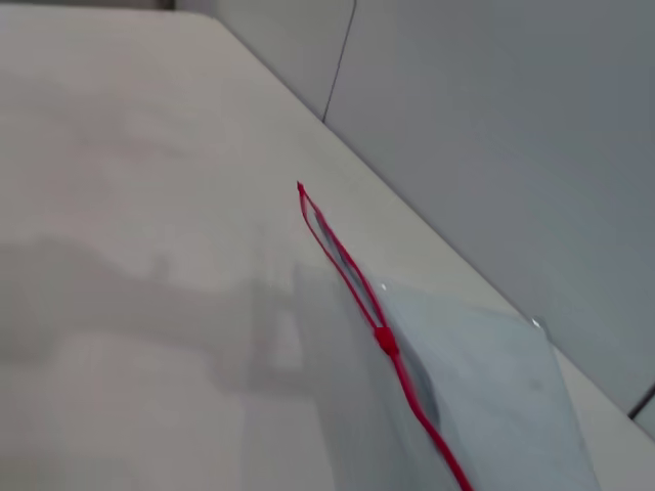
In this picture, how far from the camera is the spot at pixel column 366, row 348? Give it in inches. Estimated at 15.6 in.
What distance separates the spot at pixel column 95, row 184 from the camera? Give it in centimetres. 45.4 cm or so.
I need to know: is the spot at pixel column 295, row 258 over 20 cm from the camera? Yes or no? Yes
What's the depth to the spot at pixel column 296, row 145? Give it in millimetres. The spot at pixel column 296, row 145 sits about 582 mm away.
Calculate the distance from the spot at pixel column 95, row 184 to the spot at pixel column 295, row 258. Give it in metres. roughly 0.155 m
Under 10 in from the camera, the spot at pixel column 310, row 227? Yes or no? No
